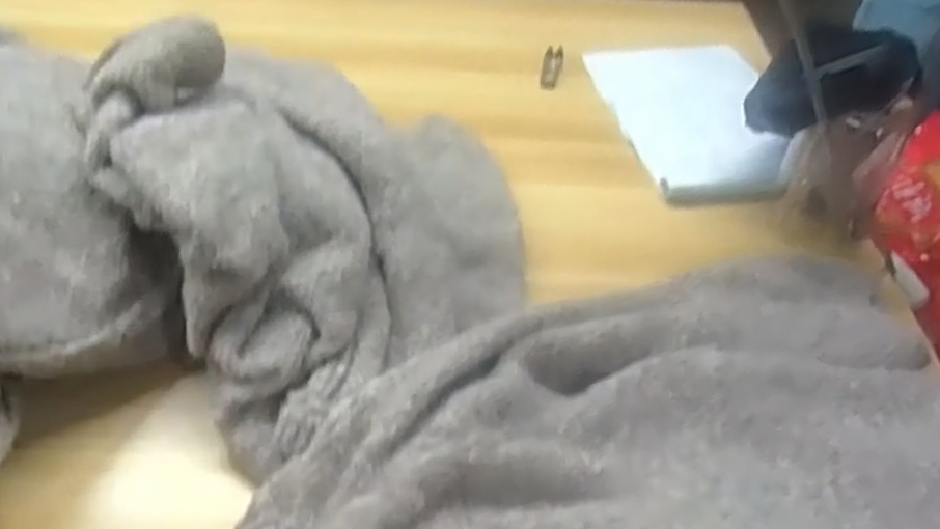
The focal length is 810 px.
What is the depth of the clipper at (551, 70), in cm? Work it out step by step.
Opposite edges: (559, 45), (551, 89)
Real span ≈ 5.5 cm
Span in the image = √((559 − 551)² + (89 − 45)²) = 45 px
Distance from the camera = focal length × real span ÷ span in the image = 810 × 5.5 ÷ 45 = 99.0 cm
